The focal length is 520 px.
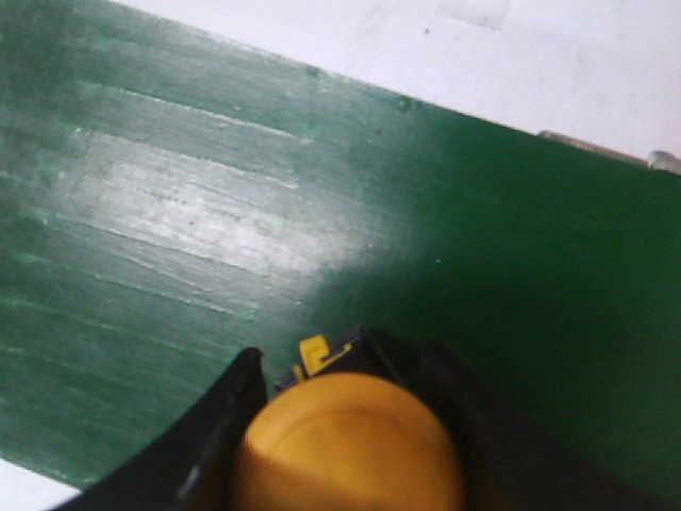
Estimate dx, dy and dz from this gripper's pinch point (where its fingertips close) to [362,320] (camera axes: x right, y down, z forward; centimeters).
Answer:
(0.5, -0.8, 4.1)

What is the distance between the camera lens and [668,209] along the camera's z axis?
6.11 inches

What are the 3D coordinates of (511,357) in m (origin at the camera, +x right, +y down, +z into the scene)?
(0.051, 0.034, 0.155)

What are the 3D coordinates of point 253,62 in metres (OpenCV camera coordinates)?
(-0.026, -0.057, 0.166)

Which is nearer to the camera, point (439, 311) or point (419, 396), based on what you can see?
point (419, 396)

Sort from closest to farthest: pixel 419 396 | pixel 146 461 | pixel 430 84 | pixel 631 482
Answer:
pixel 146 461
pixel 419 396
pixel 631 482
pixel 430 84

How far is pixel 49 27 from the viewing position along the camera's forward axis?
171 millimetres

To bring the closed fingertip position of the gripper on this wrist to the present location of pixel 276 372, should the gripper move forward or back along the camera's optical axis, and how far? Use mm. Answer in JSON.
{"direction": "forward", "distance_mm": 42}

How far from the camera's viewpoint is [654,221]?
15.5cm

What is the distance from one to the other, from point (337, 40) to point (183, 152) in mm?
108

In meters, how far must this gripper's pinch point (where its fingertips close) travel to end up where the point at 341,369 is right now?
0.008

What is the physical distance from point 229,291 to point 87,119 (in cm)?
7.1

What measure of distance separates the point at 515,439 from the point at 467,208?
92 millimetres

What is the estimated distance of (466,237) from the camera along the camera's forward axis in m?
0.16

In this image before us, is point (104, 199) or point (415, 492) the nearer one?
point (415, 492)

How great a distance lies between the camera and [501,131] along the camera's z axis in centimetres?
16.0

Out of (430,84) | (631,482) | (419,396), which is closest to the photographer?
(419,396)

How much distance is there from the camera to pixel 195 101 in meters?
0.17

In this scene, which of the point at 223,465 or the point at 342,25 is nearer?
the point at 223,465

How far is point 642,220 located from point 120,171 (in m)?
0.16

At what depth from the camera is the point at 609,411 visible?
15.2cm

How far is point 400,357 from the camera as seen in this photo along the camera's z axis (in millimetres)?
157

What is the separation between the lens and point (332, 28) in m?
0.24

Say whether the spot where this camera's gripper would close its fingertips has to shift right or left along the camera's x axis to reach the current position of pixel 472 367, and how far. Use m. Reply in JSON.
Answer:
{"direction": "right", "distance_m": 0.037}

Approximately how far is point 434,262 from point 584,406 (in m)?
0.06

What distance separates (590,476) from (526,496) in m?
0.01

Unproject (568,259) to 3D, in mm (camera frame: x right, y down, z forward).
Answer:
(68, 5, 156)
